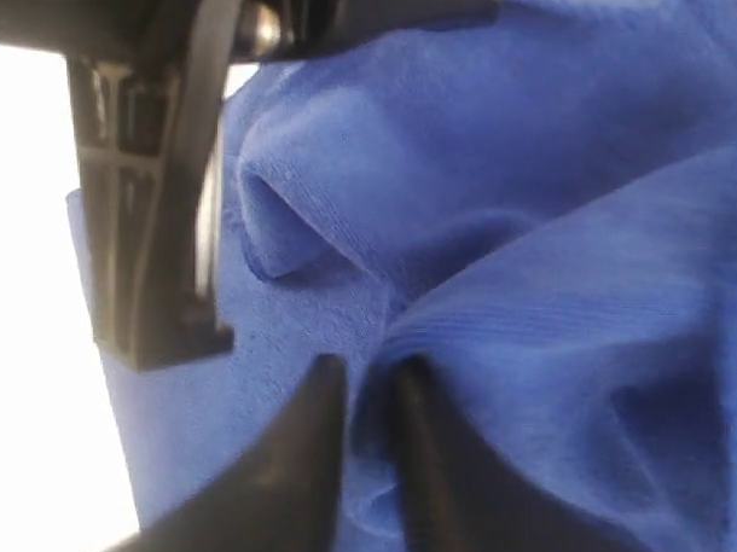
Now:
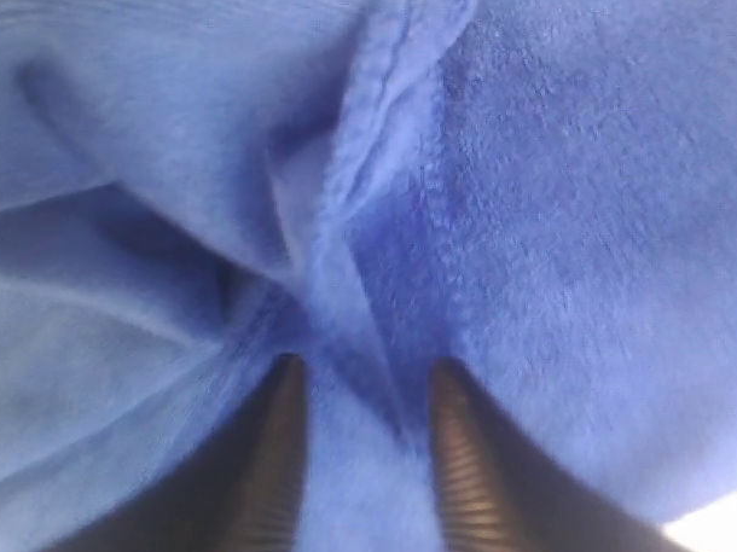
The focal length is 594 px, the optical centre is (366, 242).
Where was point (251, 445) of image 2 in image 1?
on the gripper
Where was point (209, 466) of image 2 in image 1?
on the gripper
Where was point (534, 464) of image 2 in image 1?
on the gripper
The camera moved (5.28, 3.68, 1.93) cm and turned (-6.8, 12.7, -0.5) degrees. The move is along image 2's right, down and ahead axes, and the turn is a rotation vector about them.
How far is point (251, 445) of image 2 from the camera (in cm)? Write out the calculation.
Same point in image 1: it moves with the camera, so can't triangulate
Estimated depth ≈ 8.3 cm
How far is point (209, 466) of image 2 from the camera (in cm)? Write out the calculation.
Same point in image 1: it moves with the camera, so can't triangulate
Estimated depth ≈ 7.6 cm
